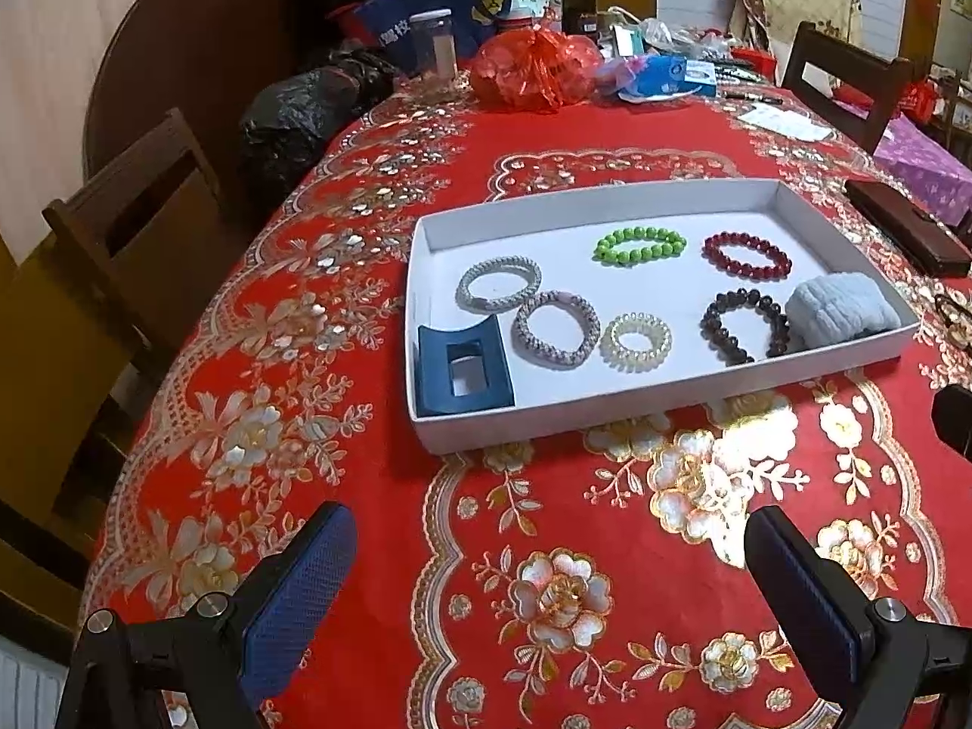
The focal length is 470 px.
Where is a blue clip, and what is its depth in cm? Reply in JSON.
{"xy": [441, 348], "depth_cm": 26.2}
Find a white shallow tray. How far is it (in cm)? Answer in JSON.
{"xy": [554, 228], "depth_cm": 38.2}
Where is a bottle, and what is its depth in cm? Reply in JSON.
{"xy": [579, 3], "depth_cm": 72.6}
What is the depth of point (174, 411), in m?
0.282
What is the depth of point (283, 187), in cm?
73.5
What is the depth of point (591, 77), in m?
0.633
